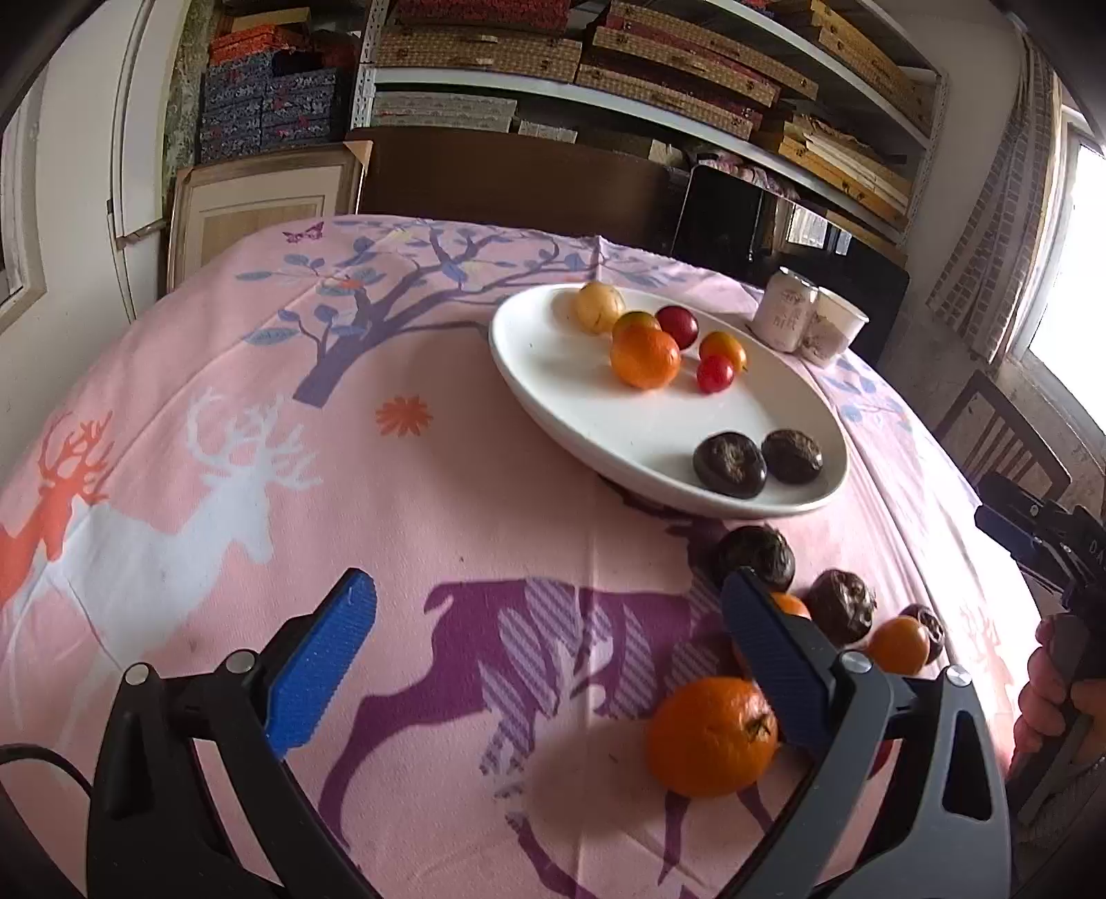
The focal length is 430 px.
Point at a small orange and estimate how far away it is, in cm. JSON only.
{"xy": [643, 354], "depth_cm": 25.6}
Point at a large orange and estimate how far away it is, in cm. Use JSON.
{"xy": [712, 738], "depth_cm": 10.2}
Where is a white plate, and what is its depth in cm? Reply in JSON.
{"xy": [639, 438], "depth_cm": 24.2}
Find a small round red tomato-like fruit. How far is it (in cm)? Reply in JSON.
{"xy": [677, 323], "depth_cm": 32.2}
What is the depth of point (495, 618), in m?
0.155
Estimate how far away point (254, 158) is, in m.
0.757
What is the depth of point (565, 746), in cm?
12.2
